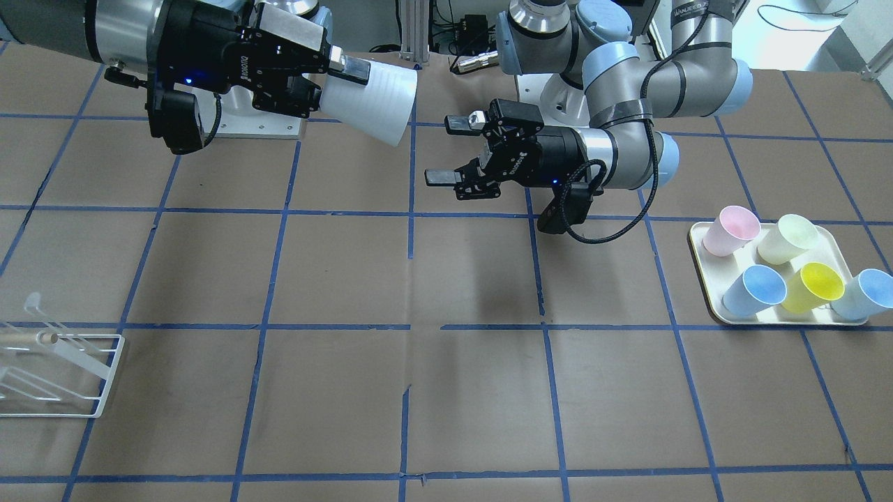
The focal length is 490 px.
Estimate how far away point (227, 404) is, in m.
0.773
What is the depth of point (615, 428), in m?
0.781
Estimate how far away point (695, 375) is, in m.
0.831
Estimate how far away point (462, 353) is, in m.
0.832
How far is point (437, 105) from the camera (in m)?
1.121
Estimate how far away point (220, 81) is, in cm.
43.9
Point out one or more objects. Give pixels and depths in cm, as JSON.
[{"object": "pink plastic cup", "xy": [734, 226], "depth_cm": 93.8}, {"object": "white wire cup rack", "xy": [100, 353], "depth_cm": 79.7}, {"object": "cream plastic tray", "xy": [744, 286], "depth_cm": 84.7}, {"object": "pale green plastic cup", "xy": [792, 235], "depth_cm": 92.4}, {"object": "yellow plastic cup", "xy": [814, 285], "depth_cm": 88.2}]
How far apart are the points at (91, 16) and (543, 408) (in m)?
0.744
